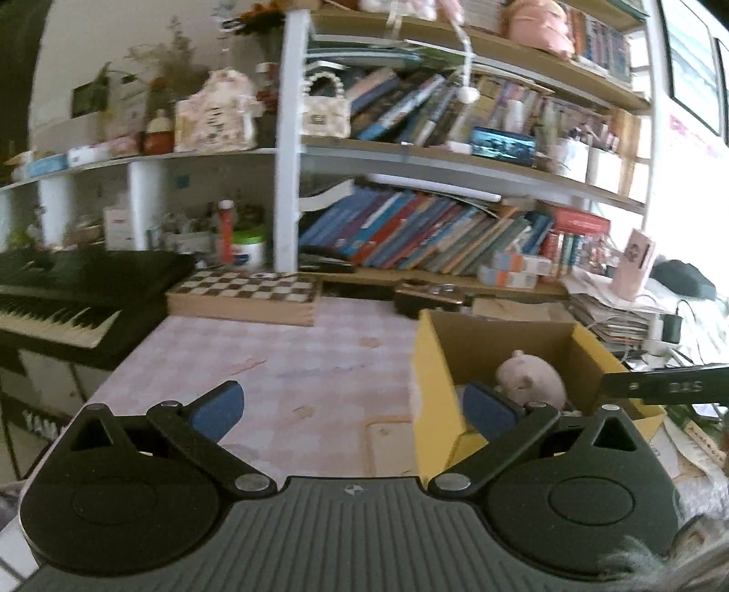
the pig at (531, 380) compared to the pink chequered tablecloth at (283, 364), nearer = pig
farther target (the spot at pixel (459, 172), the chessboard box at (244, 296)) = spot at pixel (459, 172)
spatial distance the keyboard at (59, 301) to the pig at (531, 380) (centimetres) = 87
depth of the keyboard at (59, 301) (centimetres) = 54
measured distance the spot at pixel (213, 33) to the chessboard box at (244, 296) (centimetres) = 75
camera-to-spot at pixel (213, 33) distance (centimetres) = 65
